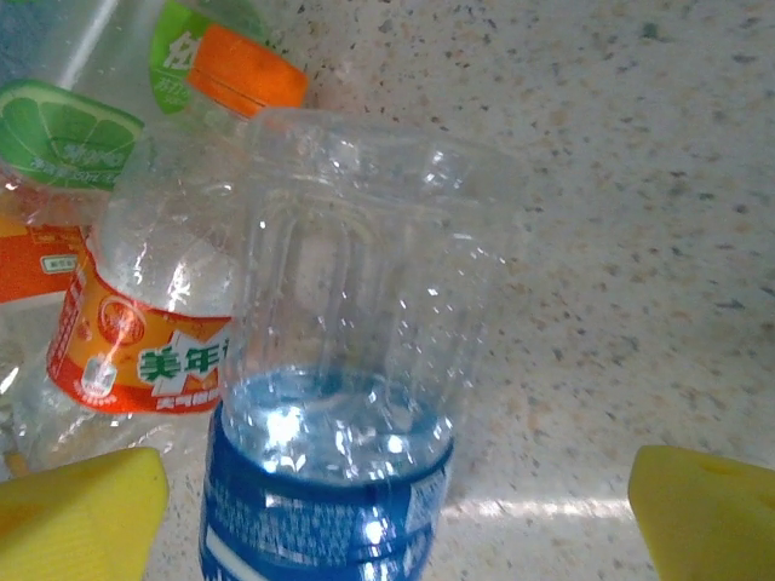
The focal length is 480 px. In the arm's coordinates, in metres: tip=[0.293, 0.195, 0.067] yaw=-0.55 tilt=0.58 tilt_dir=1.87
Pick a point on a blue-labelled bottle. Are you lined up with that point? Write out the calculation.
Blue-labelled bottle: pixel (333, 412)
Going straight down, the gripper lands at: (424, 444)
Offset right in the image ≈ -0.019 m
Offset up in the image ≈ 0.007 m
Image right, in the arm's axes = (cos(yaw), sin(yaw)) = (cos(-0.55), sin(-0.55)) = (0.853, -0.523)
Image up, in the arm's axes = (-sin(yaw), cos(yaw)) = (0.523, 0.853)
Move = offset right × image right + offset up × image up = -0.019 × (0.853, -0.523) + 0.007 × (0.523, 0.853) = (-0.013, 0.016) m
Target = tip + move = (0.293, 0.195) + (-0.013, 0.016) = (0.280, 0.211) m
Length of the move = √((-0.013)² + 0.016²) = 0.021 m
Lined up (within 0.02 m)? 0.021 ≥ 0.02, so no
